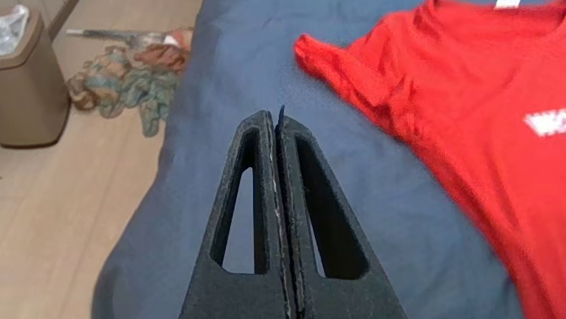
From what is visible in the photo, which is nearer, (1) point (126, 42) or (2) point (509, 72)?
(2) point (509, 72)

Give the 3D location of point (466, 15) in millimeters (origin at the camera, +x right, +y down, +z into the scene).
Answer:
(224, -179, 612)

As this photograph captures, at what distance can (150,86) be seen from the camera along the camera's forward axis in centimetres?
127.6

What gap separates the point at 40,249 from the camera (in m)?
0.980

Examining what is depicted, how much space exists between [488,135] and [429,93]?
0.070m

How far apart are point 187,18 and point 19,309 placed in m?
1.010

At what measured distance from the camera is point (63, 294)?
3.032 ft

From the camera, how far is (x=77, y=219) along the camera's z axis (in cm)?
103.5

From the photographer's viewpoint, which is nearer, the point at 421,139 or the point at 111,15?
the point at 421,139

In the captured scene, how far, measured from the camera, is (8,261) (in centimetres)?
95.2

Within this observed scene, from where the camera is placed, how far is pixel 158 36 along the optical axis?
4.673ft

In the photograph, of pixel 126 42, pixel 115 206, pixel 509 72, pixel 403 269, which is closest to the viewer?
pixel 403 269

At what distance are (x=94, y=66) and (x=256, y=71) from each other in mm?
908

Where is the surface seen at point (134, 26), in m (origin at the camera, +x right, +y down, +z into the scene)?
(-0.481, -0.431, 1.491)

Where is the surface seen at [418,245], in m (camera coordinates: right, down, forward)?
(0.111, 0.071, 0.414)

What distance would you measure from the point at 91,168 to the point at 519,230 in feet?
3.208

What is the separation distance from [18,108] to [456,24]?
948mm

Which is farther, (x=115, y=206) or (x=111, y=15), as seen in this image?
(x=111, y=15)

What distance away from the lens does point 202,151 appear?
1.495ft

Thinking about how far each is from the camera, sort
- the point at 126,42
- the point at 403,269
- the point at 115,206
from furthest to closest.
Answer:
the point at 126,42, the point at 115,206, the point at 403,269

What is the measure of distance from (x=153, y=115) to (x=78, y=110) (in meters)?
0.217

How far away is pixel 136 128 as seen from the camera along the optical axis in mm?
1231

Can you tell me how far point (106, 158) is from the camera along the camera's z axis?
1156 mm
